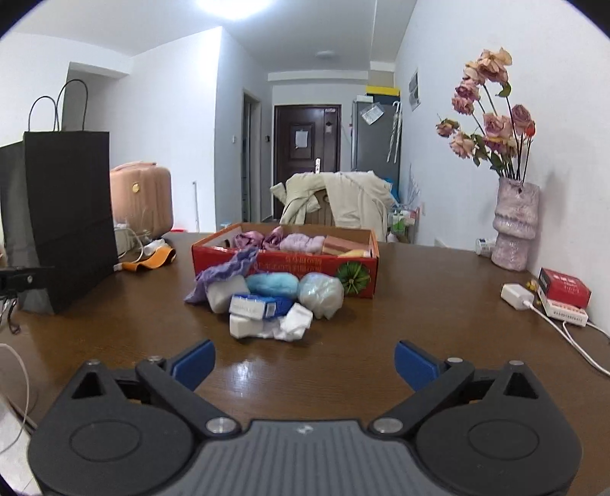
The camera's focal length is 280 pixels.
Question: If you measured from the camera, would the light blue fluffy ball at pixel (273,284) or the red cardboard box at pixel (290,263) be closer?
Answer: I'd say the light blue fluffy ball.

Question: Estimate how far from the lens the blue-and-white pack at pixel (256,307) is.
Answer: Estimated at 33.4 centimetres.

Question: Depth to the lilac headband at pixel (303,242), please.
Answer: I'd estimate 62.3 centimetres.

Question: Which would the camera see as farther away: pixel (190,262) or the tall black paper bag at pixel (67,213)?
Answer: Farther: pixel (190,262)

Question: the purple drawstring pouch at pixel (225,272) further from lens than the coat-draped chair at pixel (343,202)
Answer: No

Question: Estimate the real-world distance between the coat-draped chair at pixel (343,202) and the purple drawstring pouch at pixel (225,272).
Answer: Somewhere around 101.6 centimetres.

